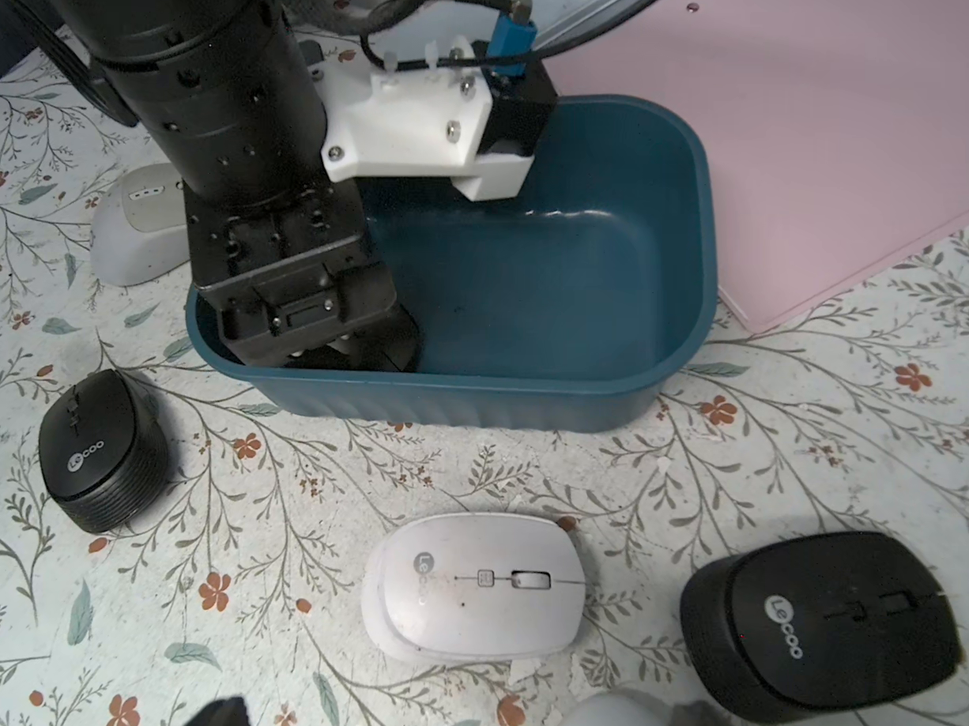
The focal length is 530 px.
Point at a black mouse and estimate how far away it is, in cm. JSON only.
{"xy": [814, 621], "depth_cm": 19.4}
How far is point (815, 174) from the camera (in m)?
0.308
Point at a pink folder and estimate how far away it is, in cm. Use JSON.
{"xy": [888, 94], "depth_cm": 31.9}
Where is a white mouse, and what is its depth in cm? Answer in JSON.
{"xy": [472, 591], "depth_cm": 22.0}
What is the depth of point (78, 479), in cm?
27.0
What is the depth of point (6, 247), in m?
0.405
